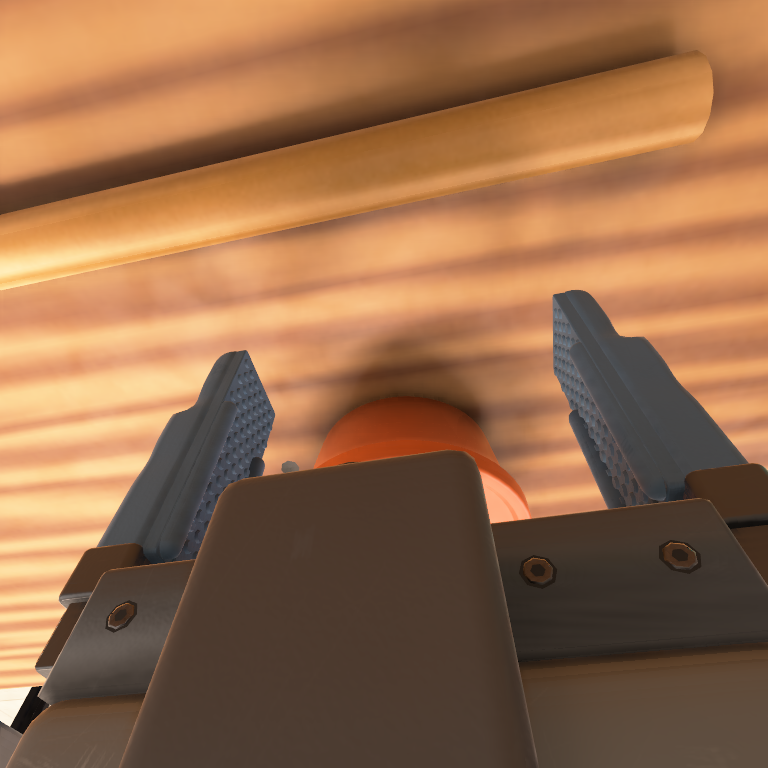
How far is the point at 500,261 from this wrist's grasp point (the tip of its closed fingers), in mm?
60

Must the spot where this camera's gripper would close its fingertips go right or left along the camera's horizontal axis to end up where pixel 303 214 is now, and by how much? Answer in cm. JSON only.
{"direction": "left", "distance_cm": 3.1}

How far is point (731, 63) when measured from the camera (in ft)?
0.481

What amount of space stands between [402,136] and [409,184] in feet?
0.043

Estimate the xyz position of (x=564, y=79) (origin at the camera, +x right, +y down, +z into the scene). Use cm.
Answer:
(5.5, -9.3, 14.9)

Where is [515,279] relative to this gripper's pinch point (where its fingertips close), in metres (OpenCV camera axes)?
(0.045, -0.032, 0.030)

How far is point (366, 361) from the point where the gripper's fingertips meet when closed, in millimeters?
55

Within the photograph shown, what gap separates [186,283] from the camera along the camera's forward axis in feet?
0.625

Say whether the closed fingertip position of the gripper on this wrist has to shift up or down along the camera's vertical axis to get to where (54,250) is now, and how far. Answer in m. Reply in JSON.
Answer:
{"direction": "up", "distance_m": 0.035}

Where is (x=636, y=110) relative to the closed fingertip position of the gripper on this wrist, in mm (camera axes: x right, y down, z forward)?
(63, -67, -24)

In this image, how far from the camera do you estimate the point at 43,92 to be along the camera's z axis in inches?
6.02

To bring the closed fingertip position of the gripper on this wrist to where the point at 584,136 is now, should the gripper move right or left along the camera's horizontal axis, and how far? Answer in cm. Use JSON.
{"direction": "right", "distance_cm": 5.1}

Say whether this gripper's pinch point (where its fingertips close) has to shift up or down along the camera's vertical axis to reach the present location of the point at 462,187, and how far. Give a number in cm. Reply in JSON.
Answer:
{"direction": "up", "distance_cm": 5.2}

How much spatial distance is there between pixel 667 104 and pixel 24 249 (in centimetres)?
19.8

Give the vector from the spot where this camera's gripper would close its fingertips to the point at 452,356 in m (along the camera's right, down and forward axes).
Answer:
(0.024, -0.004, 0.051)

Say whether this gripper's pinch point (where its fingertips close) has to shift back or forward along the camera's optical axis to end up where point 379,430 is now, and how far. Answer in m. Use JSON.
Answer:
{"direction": "forward", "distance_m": 0.040}

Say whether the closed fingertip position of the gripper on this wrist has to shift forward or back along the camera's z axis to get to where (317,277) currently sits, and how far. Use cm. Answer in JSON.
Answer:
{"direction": "forward", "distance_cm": 3.0}

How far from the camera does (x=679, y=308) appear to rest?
0.637 feet

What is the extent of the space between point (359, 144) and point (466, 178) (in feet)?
0.109

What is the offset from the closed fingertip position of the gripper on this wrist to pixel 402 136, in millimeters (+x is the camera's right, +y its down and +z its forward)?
(0, -64, -16)
